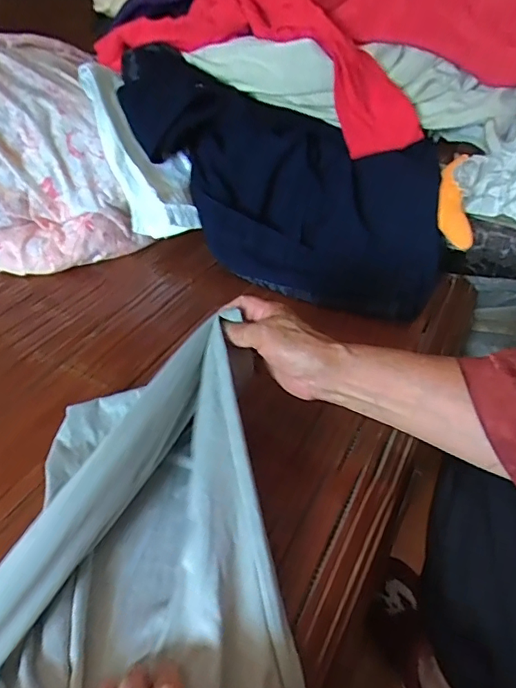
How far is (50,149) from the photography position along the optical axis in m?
0.705

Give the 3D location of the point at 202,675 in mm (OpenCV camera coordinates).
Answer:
(-38, 230, 347)

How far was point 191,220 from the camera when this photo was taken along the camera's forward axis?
2.419 feet

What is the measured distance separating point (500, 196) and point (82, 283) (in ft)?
1.957

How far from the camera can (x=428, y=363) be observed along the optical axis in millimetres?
404

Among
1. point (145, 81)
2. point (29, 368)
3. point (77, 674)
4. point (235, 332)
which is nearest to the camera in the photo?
point (77, 674)

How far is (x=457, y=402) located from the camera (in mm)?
386

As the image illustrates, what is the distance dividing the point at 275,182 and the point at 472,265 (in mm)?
311

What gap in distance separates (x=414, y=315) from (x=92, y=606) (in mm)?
562

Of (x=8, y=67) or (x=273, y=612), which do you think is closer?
(x=273, y=612)

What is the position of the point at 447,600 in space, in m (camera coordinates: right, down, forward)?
(0.179, 0.243, 0.475)

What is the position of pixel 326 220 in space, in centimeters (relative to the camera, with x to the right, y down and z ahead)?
(10.1, -18.2, 73.7)

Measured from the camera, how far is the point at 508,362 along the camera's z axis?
0.390 meters

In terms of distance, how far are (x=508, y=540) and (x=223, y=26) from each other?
30.64 inches

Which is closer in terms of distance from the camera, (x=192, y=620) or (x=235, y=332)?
(x=192, y=620)

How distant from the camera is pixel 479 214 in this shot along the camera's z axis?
68.1 cm

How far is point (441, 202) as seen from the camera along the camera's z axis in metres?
0.670

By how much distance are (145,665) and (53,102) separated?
72.1 centimetres

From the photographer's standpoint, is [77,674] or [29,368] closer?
[77,674]

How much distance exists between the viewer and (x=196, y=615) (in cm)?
36.9

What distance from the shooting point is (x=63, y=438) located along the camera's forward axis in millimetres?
501

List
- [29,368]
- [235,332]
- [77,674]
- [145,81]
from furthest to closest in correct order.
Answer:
[145,81], [29,368], [235,332], [77,674]

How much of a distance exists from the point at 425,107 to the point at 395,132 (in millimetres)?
78
